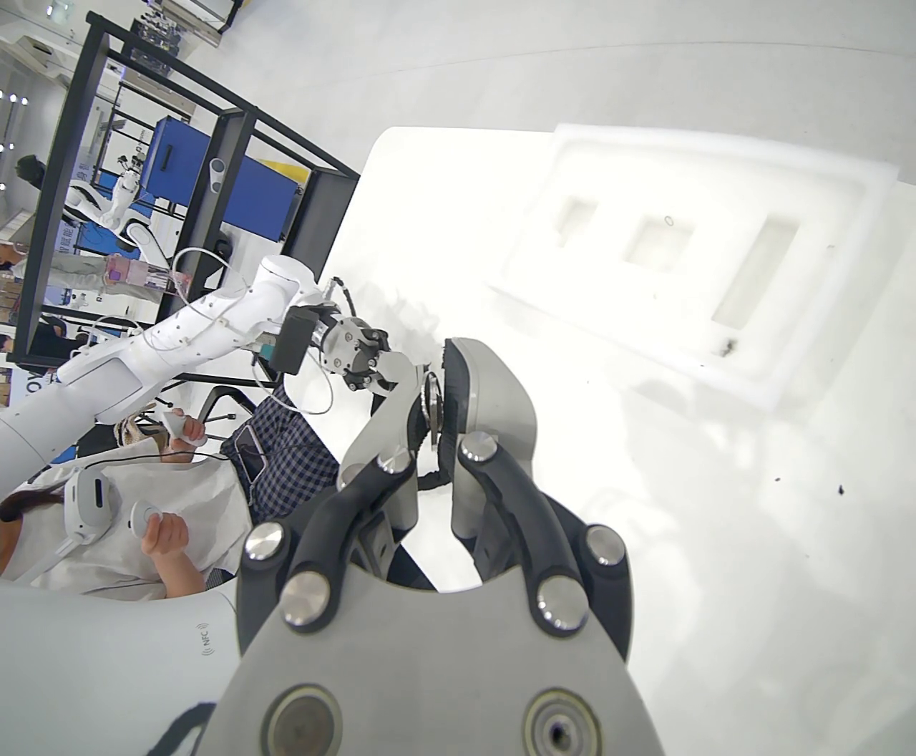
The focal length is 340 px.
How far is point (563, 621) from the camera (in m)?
0.052
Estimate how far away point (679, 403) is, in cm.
31.4
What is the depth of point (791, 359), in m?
0.239
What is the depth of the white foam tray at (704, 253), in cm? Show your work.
Actual size ~ 20.4 cm
Edges: (638, 352), (733, 137)
Apparent size = sqrt((733 - 638)**2 + (352 - 137)**2) = 235 px
Distance from the camera = focal length * actual size / apparent size = 340 * 20.4 / 235 = 29.5 cm
